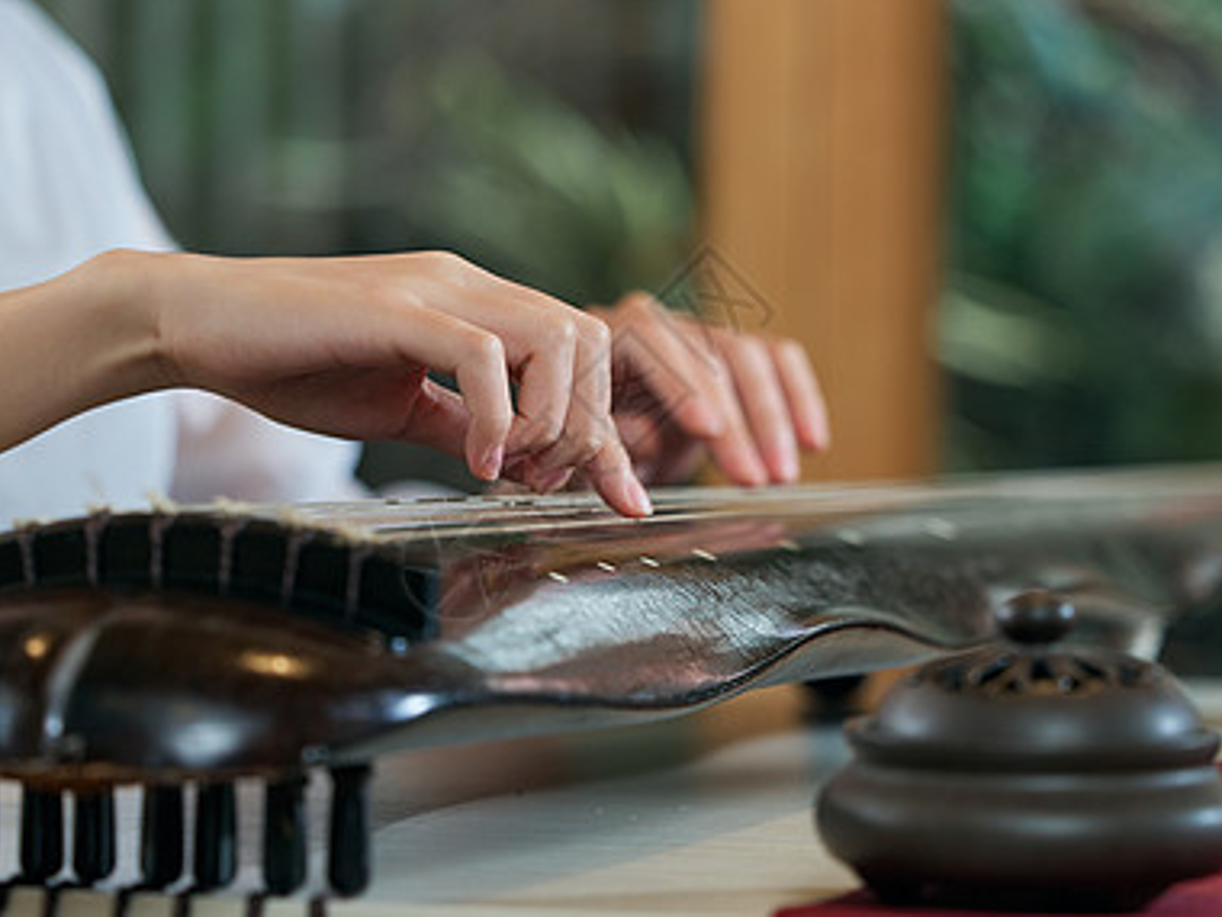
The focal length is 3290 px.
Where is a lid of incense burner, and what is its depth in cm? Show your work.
Location: (1037, 706)
Edges: (853, 725), (1194, 709)
Apparent size = √((1194 - 853)² + (725 - 709)²) = 341 px
Physical size ≈ 8.0 cm
Depth = focal length · physical size / apparent size = 3290 · 8.0 / 341 = 77.2 cm
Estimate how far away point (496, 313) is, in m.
0.91
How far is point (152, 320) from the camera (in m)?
0.89
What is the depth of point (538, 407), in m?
0.91
